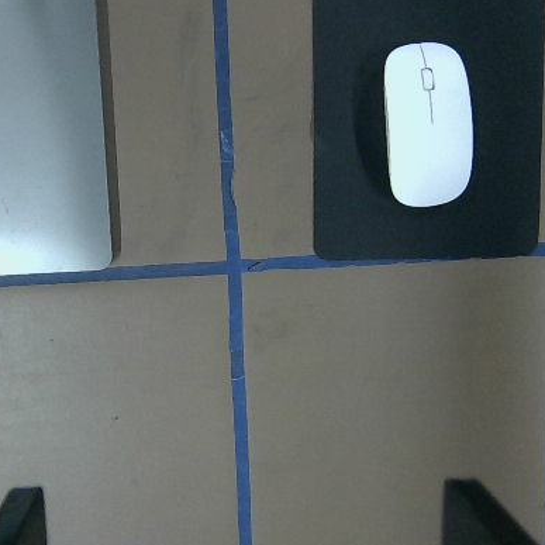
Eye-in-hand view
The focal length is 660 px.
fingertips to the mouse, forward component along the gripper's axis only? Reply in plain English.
Counting only the direction the gripper points, the mouse is ahead of the jaw tips by 30.0 centimetres.
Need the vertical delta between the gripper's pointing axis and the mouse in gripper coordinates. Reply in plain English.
In the end effector frame, the vertical misalignment between the approach axis and the mouse is 15.1 centimetres up.
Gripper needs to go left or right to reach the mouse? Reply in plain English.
The lateral correction needed for the mouse is to the right.
